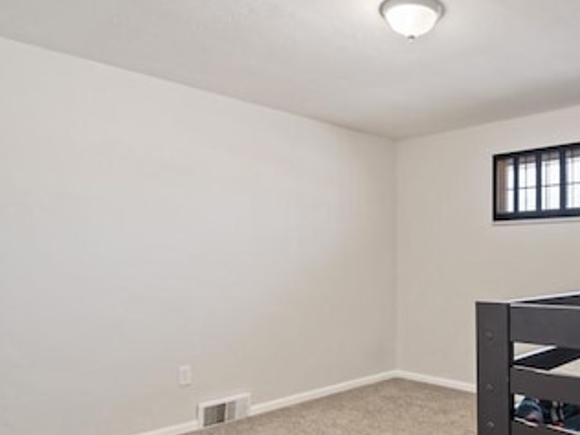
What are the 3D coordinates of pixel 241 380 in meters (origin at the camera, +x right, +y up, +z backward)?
(-0.32, -1.14, -3.74)

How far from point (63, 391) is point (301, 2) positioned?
2372 millimetres

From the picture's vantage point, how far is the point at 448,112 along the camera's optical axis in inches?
153

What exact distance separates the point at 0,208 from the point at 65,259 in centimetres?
39

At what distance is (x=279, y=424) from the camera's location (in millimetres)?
3474

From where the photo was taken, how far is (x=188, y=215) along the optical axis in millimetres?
3617

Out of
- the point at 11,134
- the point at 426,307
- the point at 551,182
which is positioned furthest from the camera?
the point at 426,307

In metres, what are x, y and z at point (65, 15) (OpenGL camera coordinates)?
(-0.97, 0.89, -2.72)

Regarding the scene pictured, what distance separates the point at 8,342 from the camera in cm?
298

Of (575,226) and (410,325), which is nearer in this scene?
(575,226)

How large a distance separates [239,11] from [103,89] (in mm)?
1199

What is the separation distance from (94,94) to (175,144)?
515 mm

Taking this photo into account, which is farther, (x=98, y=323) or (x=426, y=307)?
(x=426, y=307)

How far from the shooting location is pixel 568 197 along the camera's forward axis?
11.8ft

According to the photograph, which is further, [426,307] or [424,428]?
[426,307]

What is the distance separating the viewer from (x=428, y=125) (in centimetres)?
428

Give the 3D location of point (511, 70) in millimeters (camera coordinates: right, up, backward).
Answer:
(1278, 848, -2951)

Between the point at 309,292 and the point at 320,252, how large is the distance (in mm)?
334

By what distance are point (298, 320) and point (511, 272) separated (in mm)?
1692

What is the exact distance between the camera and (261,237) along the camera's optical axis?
3937mm

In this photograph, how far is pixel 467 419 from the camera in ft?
10.9

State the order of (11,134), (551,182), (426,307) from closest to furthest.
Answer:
(11,134)
(551,182)
(426,307)

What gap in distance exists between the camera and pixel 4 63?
10.0 feet
